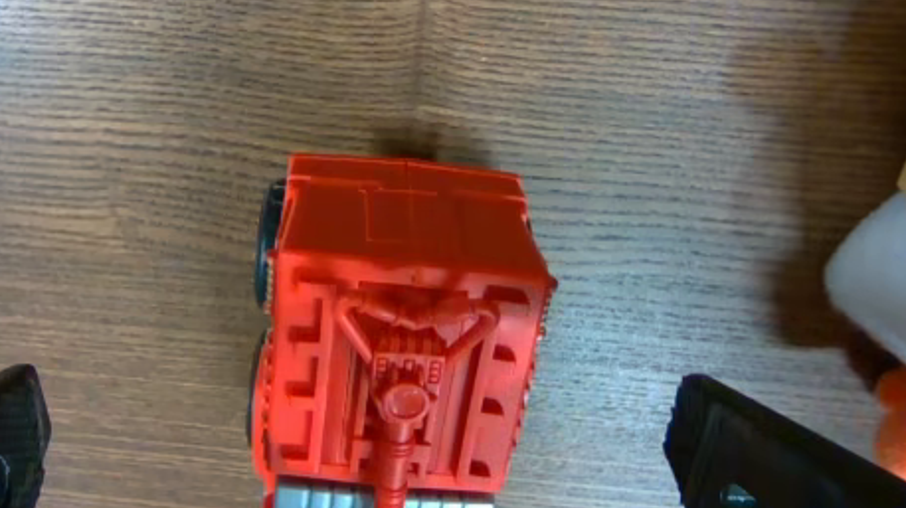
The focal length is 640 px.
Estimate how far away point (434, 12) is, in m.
0.15
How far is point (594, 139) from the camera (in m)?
0.16
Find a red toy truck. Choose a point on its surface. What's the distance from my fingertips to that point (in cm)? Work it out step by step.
Where the fingertips would meet: pixel (366, 399), depth: about 9.5 cm
Red toy truck: pixel (402, 275), depth: about 10.1 cm
Forward = object depth - fingertip depth = 10.1 - 9.5 = 0.6 cm
Right of the fingertips: about 0.6 cm
Down from the fingertips: about -1.7 cm
Distance = sqrt(forward^2 + right^2 + down^2) = sqrt(0.6^2 + 0.6^2 + (-1.7)^2) = 1.9 cm
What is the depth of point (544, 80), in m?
0.16
